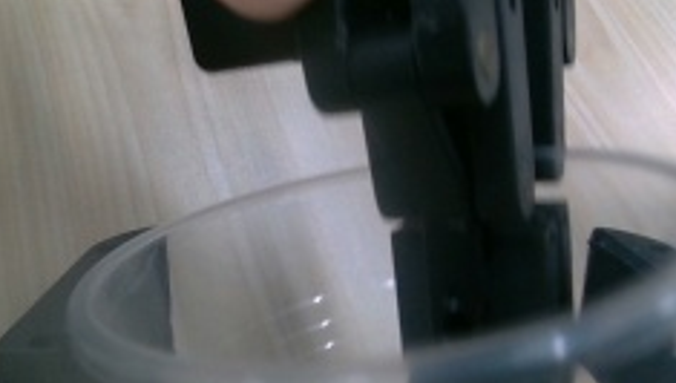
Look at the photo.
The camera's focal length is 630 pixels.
Question: farther from camera: point (335, 136) or point (467, 266)? Tell me briefly.
Answer: That's point (335, 136).

Question: Relative to the camera, is point (70, 21) nearer than point (467, 332)?
Answer: No.

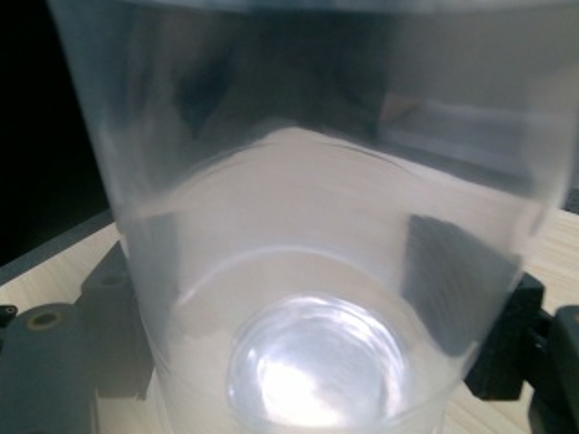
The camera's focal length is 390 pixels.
Question: farther from camera: point (24, 281) or point (516, 337)? Tell me briefly.
Answer: That's point (24, 281).

Question: Relative to the camera, is point (40, 288) nearer than point (578, 301)?
Answer: No.

